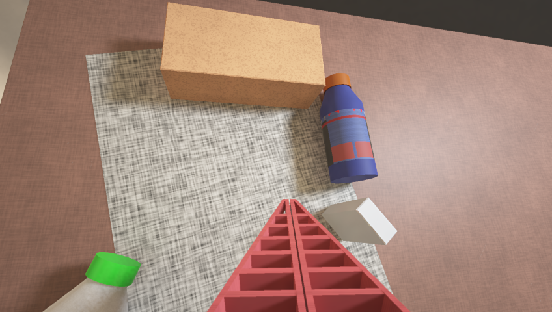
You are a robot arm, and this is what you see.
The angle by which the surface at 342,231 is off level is 90°.
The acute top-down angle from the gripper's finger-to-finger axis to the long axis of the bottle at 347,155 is 85°.
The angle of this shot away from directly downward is 21°.
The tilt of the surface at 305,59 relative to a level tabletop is 0°.
